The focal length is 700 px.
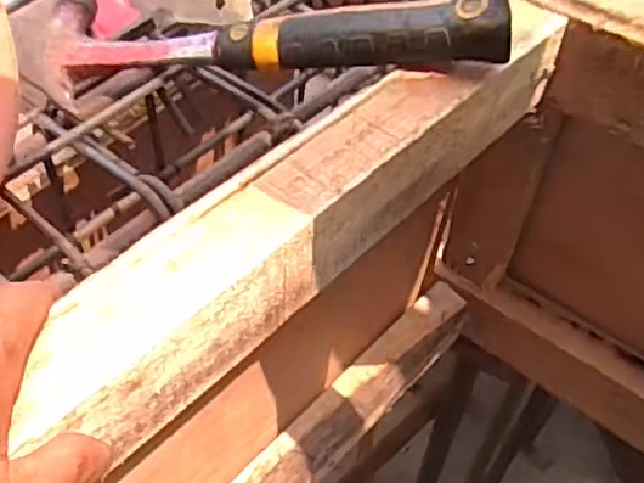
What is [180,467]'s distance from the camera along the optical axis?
0.435 m

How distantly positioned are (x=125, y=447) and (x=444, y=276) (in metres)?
0.400

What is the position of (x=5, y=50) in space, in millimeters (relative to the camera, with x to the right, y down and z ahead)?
(-152, -90, 338)

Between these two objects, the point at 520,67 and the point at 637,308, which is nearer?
the point at 520,67

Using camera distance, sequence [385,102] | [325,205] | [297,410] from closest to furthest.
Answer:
[325,205] < [385,102] < [297,410]

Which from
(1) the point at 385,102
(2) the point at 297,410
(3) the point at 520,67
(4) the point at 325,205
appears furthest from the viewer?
(2) the point at 297,410

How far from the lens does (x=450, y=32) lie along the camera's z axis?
0.369 m

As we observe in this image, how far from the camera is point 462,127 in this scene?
1.275 feet

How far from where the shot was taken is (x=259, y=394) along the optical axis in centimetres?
46.2

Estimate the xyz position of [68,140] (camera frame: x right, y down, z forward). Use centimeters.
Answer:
(-14.7, -5.7, 40.3)

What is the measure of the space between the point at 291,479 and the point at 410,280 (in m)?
0.192

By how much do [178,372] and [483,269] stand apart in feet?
1.227

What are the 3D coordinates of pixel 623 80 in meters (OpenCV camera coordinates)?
(0.170, -0.088, 0.426)

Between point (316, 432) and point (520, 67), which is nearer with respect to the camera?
point (520, 67)

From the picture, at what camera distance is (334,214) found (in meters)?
0.324

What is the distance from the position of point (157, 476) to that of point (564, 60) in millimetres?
350

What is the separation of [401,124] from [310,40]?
0.249ft

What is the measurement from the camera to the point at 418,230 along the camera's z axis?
1.811ft

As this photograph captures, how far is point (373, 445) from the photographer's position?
2.003 meters

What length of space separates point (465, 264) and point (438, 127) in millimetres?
270

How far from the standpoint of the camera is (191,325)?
0.275 metres

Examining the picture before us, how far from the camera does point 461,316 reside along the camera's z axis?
0.608m

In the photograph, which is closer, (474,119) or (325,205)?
(325,205)
